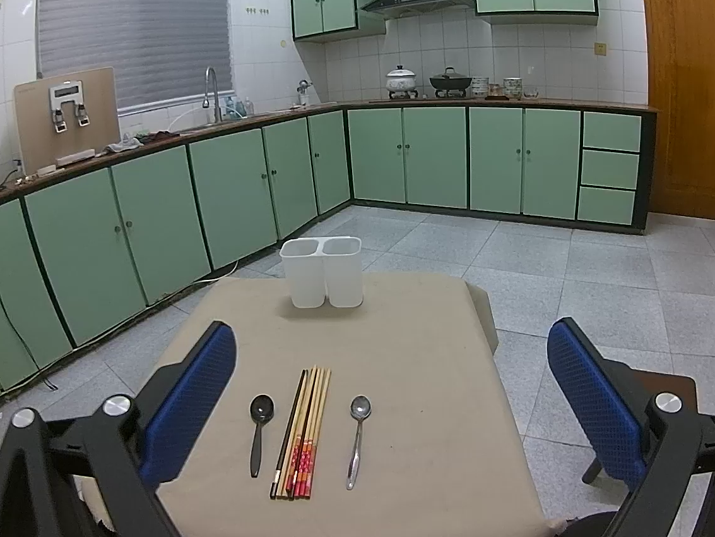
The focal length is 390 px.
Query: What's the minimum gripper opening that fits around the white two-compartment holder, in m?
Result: About 0.147 m
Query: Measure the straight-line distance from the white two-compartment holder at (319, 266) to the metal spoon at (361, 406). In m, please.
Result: About 0.288 m
